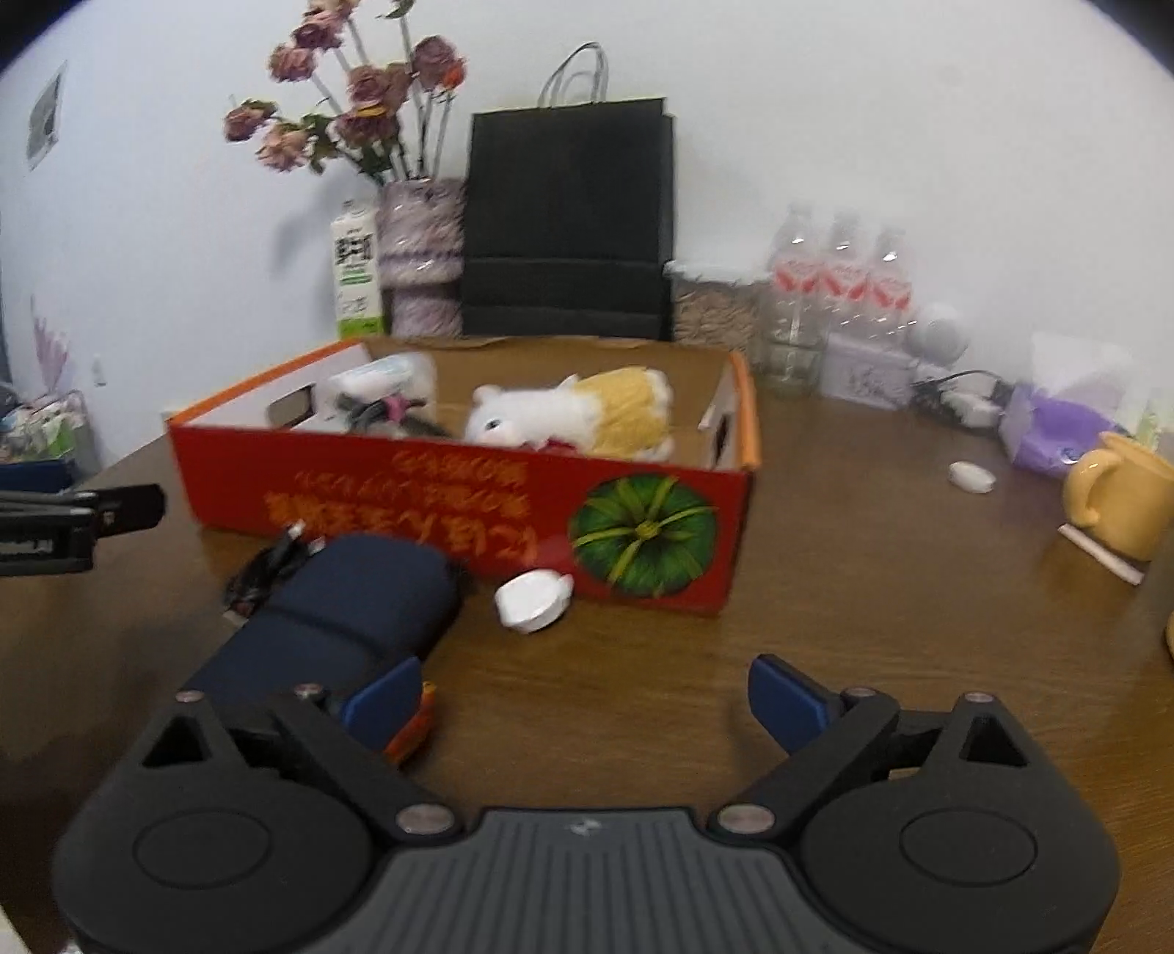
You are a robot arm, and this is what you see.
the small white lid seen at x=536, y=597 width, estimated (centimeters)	3
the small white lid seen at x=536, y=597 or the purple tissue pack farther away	purple tissue pack
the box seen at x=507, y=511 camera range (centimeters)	23
